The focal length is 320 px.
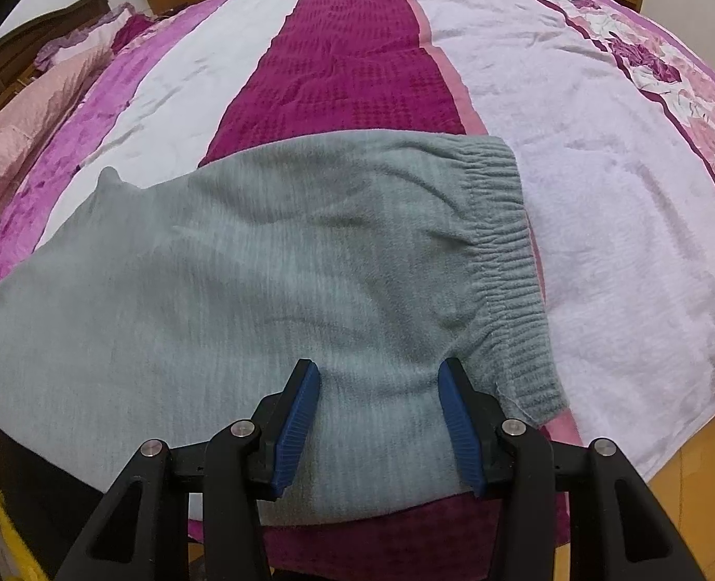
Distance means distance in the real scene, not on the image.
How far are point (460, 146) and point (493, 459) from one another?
11.4cm

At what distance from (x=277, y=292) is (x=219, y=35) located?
0.54 metres

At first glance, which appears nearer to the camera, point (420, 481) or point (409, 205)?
point (420, 481)

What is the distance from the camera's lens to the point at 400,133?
0.13 metres

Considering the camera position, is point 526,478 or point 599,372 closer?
point 526,478

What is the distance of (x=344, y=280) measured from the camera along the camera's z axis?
12.3 cm

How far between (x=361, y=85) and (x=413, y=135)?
0.11m

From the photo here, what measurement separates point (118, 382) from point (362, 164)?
163 millimetres

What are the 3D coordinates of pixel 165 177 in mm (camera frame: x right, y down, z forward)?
(-145, -82, 196)

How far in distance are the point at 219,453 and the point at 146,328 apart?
0.11 m

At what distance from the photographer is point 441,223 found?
0.11m

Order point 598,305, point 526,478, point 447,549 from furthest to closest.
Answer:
point 598,305 → point 447,549 → point 526,478

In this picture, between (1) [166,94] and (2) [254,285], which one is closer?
(2) [254,285]

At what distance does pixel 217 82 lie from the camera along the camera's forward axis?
259 mm

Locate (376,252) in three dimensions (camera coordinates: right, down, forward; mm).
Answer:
(7, -14, 120)

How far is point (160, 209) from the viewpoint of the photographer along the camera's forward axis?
16.0 centimetres

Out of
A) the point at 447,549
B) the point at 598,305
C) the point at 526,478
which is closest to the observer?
the point at 526,478

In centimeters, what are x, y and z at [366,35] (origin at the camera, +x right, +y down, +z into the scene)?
(0.4, -25.4, 24.3)

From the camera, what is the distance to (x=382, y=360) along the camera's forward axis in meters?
0.11

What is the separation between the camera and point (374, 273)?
0.391 ft

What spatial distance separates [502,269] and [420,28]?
0.29 meters

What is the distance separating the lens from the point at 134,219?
0.535ft

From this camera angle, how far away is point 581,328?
10.3cm
